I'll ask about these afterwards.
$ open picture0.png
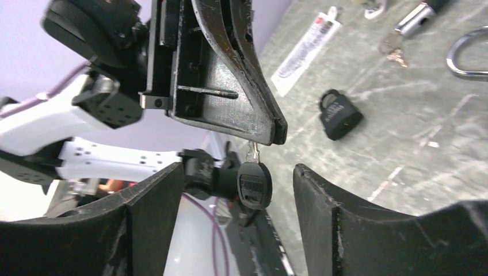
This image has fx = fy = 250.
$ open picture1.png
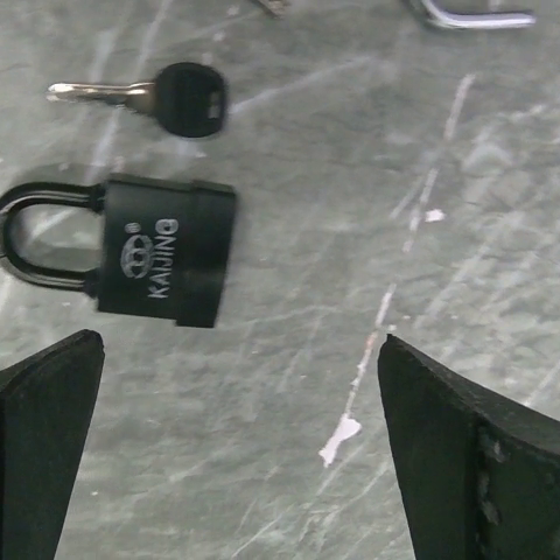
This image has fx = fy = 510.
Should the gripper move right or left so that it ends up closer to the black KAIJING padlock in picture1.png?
left
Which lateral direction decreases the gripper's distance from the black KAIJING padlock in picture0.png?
right
